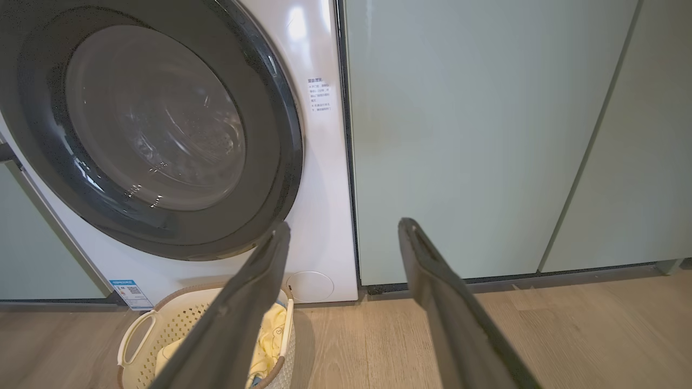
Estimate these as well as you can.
Operator: Which is nearer to the camera, would you say: the door at x=270, y=135 or the spot at x=112, y=189?
Robot: door at x=270, y=135
Operator: From this vantage point, how far off is the spot at x=254, y=45 in meters? Just the number.
Robot: 0.34
Operator: the depth at the spot at x=612, y=340 in meters? Just the number.
Robot: 0.54
Operator: Is the spot at x=161, y=109 less than 0.79 metres from the camera? Return a boolean.
Robot: true
Operator: Depth check: is the spot at x=343, y=265 in front of the spot at x=383, y=198 from the camera's point of view? Return a boolean.
Robot: false
